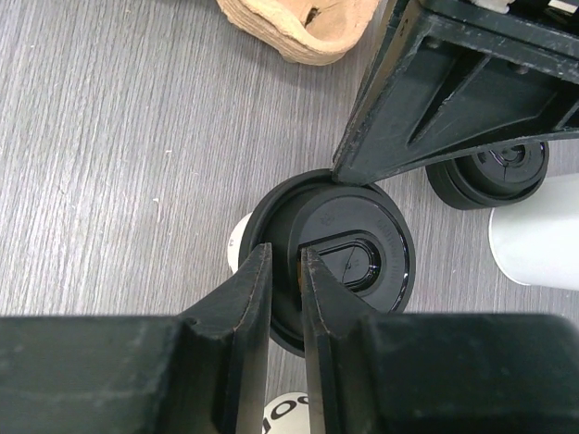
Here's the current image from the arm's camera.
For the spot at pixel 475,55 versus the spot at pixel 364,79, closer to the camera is the spot at pixel 475,55.
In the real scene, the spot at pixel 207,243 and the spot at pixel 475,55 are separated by 0.200 m, point to point.
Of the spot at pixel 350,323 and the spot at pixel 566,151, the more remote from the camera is the spot at pixel 566,151.
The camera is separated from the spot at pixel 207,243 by 0.258 m.
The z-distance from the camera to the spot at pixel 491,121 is 0.134 m.
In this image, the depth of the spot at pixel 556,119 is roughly 0.123 m.
